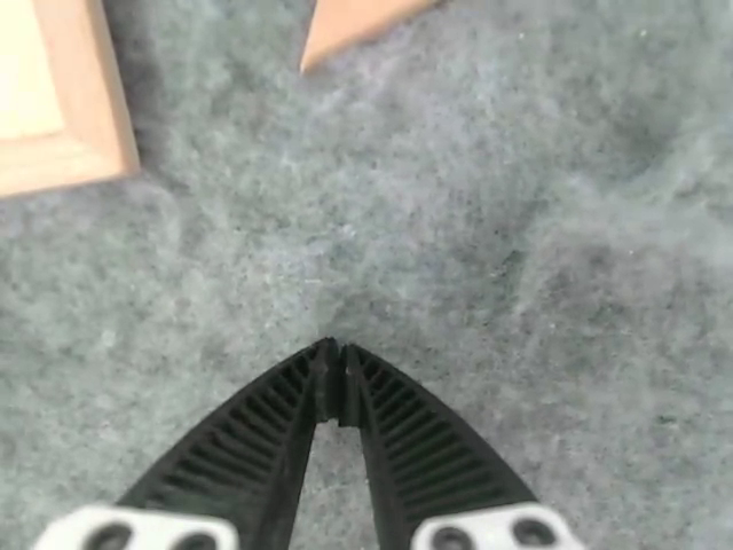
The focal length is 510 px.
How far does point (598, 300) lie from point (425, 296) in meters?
0.04

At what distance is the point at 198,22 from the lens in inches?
4.32

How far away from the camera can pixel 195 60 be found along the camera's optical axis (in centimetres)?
11.1

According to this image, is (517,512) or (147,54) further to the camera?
(147,54)

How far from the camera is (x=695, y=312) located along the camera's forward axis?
0.13 m

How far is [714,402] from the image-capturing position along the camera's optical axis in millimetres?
132

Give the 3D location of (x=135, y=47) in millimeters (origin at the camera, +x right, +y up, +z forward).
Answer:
(-51, 48, 110)

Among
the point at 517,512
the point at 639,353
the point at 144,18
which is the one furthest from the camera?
the point at 639,353

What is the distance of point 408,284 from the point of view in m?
0.12

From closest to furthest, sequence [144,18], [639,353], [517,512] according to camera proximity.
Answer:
[517,512]
[144,18]
[639,353]

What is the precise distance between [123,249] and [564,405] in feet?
0.36

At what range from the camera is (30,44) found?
0.10 m

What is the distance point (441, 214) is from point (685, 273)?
0.204 ft

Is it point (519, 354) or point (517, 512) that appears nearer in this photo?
point (517, 512)

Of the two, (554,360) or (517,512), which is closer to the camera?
(517,512)

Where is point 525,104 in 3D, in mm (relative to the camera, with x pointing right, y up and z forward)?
(34, 39, 117)

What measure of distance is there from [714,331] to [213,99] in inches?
5.18

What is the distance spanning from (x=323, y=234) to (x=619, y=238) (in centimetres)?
7.0

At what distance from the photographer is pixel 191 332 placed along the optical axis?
0.12 metres

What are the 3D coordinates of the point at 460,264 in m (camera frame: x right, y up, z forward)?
(0.020, 0.003, 0.122)

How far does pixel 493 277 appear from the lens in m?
0.12

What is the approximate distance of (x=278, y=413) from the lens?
0.10 metres
